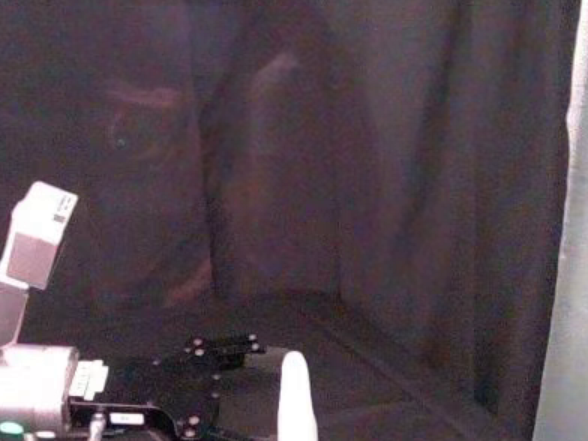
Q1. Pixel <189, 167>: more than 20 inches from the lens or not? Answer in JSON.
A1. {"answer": true}

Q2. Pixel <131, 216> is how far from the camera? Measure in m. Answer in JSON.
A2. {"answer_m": 0.798}

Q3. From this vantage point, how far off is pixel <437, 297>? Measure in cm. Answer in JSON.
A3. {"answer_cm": 89.7}

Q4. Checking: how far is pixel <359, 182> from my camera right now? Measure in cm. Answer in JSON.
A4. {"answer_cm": 85.3}

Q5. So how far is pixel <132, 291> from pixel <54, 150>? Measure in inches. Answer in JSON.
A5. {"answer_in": 8.6}

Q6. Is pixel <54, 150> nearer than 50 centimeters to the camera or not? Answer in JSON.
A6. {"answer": false}

